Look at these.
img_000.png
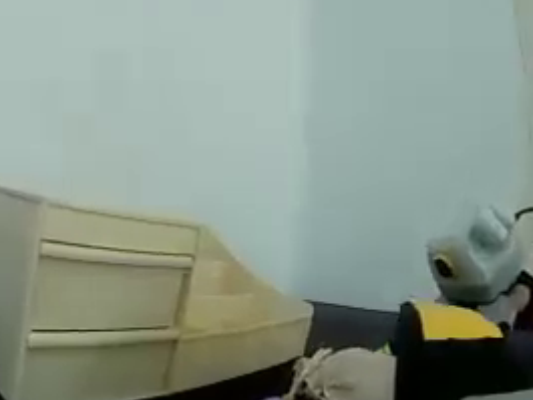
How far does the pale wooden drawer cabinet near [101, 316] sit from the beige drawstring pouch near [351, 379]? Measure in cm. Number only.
19.1
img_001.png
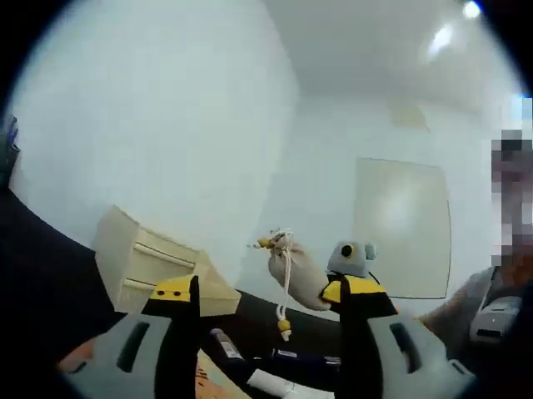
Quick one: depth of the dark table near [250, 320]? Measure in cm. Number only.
39.8
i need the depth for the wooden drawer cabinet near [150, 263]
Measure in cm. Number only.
20.6
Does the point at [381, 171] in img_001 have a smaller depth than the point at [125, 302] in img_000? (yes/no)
no
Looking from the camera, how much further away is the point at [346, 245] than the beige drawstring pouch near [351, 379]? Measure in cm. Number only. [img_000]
62.5
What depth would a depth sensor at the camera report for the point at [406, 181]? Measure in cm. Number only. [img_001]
76.9
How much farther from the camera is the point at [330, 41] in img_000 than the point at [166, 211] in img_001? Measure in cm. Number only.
50.1
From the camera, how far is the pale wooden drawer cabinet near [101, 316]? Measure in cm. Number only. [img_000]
26.4
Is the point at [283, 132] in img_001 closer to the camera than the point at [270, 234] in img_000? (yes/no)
no
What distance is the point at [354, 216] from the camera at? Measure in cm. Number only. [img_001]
81.6
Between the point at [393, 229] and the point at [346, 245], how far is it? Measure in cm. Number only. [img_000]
11.2
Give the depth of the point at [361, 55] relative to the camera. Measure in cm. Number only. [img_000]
95.0
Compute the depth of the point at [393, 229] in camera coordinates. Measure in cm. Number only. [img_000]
87.8
